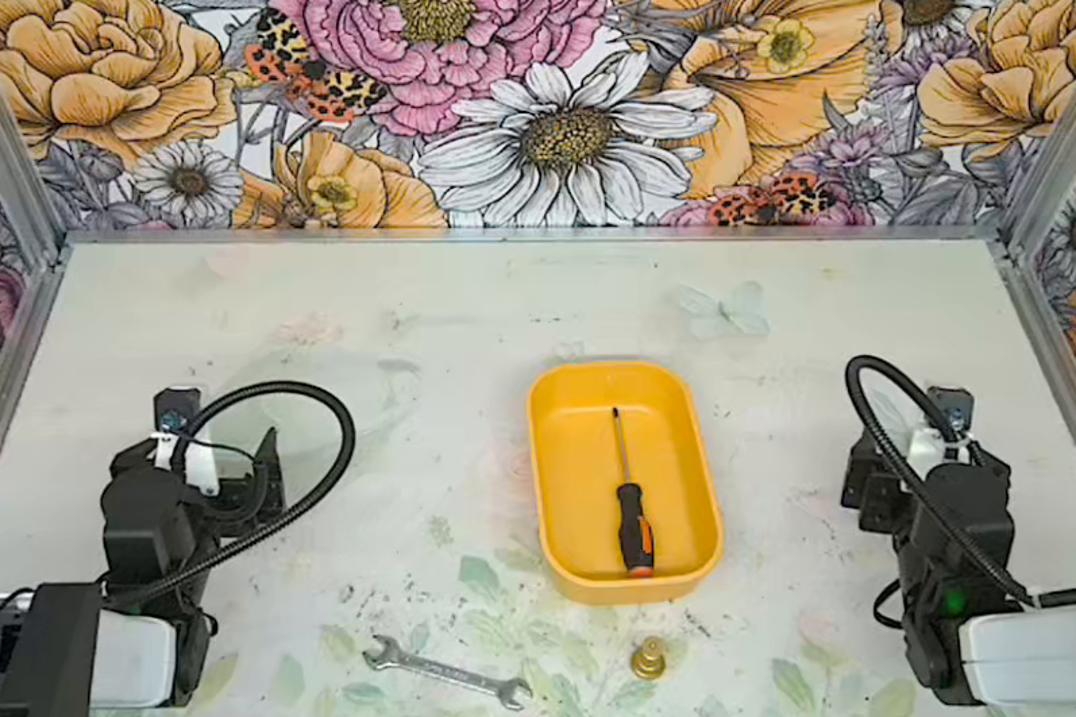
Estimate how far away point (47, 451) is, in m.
1.045
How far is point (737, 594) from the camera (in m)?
0.948
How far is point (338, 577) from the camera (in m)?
0.957
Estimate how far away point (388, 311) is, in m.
1.169
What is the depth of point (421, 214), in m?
1.258
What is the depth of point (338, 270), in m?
1.225
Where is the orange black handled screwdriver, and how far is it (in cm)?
(637, 544), 94.7 cm
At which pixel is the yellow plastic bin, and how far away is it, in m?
(667, 438), 1.056 m
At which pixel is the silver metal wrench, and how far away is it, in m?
(390, 658), 0.903 m
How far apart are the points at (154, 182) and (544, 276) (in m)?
0.477
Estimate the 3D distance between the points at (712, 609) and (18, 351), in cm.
83.0
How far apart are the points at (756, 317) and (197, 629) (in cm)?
70.7
